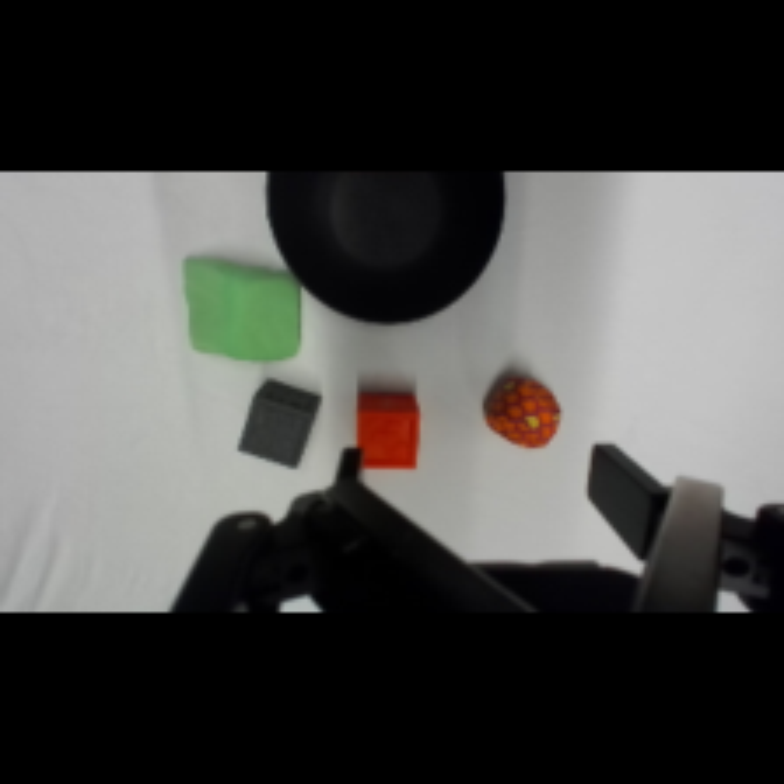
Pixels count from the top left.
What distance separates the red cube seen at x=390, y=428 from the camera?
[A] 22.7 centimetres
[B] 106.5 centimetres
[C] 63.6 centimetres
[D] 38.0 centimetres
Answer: [D]
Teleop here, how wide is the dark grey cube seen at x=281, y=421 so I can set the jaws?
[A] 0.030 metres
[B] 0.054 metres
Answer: [B]
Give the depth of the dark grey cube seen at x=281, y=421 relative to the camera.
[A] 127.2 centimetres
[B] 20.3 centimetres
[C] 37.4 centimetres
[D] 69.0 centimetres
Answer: [C]
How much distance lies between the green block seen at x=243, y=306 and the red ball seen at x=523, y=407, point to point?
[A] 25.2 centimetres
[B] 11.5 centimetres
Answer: [A]
